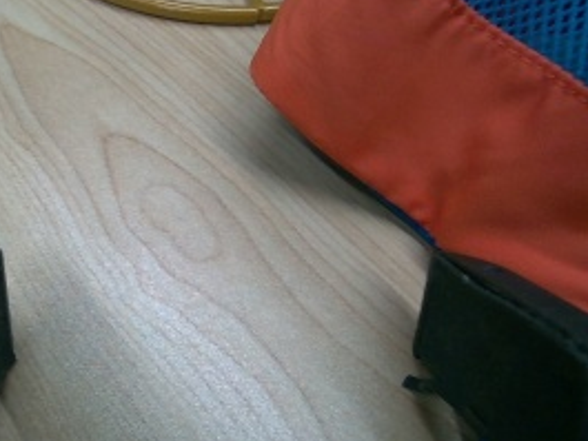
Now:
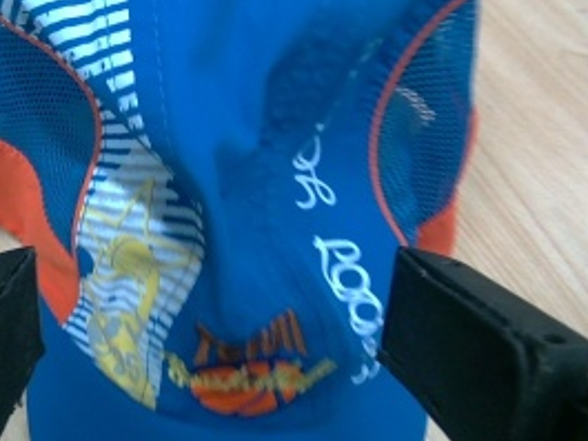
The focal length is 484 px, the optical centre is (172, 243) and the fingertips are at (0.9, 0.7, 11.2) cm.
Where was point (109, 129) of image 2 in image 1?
out of view
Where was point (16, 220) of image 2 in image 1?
[428, 180]
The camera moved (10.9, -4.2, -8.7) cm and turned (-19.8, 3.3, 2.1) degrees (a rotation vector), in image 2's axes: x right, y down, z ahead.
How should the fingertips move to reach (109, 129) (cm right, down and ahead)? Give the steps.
Match in image 1: out of view, so can't triangulate
Depth ≈ 11.9 cm
Right of the camera = (x - centre x) · depth / focal length = (109 - 172) · 11.9 / 484 = -1.5 cm
Down from the camera = (y - centre y) · depth / focal length = (129 - 243) · 11.9 / 484 = -2.8 cm
Offset = (right, down, depth) - fingertips = (-1.5, -2.8, 11.9) - (0.9, 0.7, 11.2) = (-2.4, -3.5, 0.7) cm
Between the fingers? no
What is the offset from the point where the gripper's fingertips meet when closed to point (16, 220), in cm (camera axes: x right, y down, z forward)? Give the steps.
Match in image 1: (428, 180)
Lens distortion: small
Without the rotation = (428, 180) rotated by (19.8, -3.3, -2.1) degrees = (414, -11)
Parallax in x = 414 - 16 = 398 px
Pixels from centre = 414 - 172 = 242 px
Depth = (focal length · move right - pixels from centre · move ahead) / parallax = (484 · 10.9 - 242 · (-8.7)) / 398 = (5275.6 - (-2105.4)) / 398 = 7381 / 398 = 18.5 cm
Right of the camera = (x - centre x) · depth / focal length = (16 - 172) · 18.5 / 484 = -6.0 cm
Down from the camera = (y - centre y) · depth / focal length = (220 - 243) · 18.5 / 484 = -0.9 cm
Offset = (right, down, depth) - fingertips = (-6.0, -0.9, 18.5) - (0.9, 0.7, 11.2) = (-6.9, -1.6, 7.3) cm
Between the fingers? no
